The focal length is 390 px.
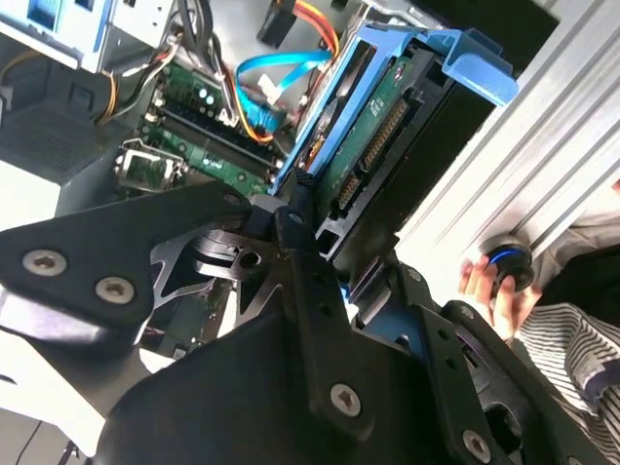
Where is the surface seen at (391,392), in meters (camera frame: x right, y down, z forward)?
(0.016, 0.032, 0.077)

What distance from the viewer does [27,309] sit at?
60 millimetres

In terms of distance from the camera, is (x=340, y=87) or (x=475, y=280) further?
(x=475, y=280)

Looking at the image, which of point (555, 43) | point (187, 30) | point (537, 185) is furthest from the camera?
point (537, 185)

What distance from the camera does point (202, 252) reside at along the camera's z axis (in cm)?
10.6

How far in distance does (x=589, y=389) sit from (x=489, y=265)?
43.9 centimetres

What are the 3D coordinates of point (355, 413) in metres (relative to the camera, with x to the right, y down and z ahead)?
(0.007, 0.029, 0.062)

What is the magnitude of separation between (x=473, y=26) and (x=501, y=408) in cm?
22.6

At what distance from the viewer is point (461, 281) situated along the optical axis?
0.539 meters

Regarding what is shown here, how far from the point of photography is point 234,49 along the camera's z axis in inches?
15.94

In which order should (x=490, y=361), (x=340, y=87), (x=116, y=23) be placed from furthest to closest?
(x=116, y=23) > (x=340, y=87) > (x=490, y=361)

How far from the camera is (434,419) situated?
72 millimetres

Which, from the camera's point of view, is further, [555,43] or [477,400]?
[555,43]

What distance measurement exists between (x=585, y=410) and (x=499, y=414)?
2.769ft

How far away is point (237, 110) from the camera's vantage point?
36.8cm

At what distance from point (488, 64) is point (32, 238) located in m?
0.112

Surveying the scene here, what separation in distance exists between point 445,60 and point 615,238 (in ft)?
2.819

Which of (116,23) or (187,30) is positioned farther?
(187,30)

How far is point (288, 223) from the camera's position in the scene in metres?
0.113

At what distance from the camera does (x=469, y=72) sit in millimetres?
103

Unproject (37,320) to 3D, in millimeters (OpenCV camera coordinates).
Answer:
(-44, 14, 61)

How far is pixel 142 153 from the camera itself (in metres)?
0.426

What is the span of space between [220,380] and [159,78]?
0.410 meters
